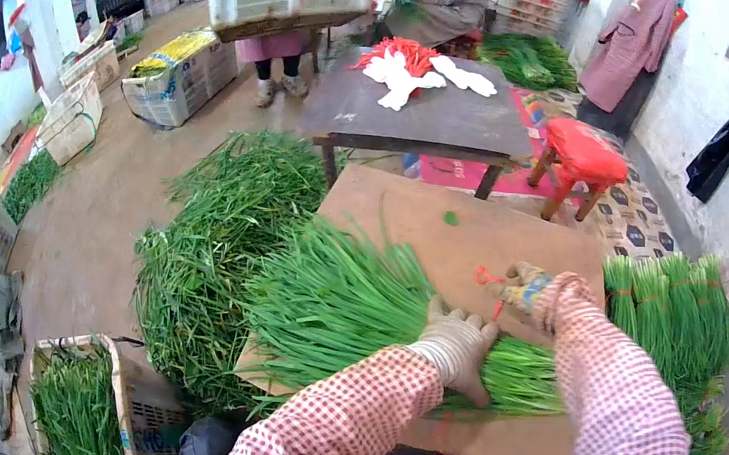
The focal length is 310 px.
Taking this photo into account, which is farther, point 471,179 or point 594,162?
point 471,179

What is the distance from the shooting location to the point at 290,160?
1.229 metres

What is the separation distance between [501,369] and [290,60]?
173.7cm

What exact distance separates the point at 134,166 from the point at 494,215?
6.139 ft

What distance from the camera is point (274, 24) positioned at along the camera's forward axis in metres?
1.042

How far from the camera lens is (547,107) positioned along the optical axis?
1581 mm

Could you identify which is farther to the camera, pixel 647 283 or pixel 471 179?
pixel 471 179

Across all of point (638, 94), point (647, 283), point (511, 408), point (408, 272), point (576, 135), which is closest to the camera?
point (511, 408)

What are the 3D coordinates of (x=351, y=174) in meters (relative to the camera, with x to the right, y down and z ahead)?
(-0.029, -0.111, 0.649)

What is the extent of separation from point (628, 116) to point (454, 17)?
47.09 inches

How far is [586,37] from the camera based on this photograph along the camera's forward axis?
145.7 centimetres

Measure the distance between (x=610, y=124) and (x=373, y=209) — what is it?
1811 mm

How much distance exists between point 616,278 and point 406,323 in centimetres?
73.6

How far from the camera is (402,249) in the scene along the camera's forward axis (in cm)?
54.2

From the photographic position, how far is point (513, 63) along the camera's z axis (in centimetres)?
171.5

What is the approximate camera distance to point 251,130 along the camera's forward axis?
4.633 ft

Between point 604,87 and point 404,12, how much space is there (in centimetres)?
124.0

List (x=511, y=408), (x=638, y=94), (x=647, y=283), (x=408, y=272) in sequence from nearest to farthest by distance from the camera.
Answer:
(x=511, y=408) → (x=408, y=272) → (x=647, y=283) → (x=638, y=94)

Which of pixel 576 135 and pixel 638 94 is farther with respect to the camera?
pixel 638 94

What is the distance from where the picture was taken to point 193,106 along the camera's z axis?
4.882ft

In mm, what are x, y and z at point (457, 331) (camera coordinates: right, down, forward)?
(116, 134, 366)

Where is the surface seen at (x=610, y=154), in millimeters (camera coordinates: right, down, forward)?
(824, -259, 788)

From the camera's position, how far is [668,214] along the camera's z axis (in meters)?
1.041
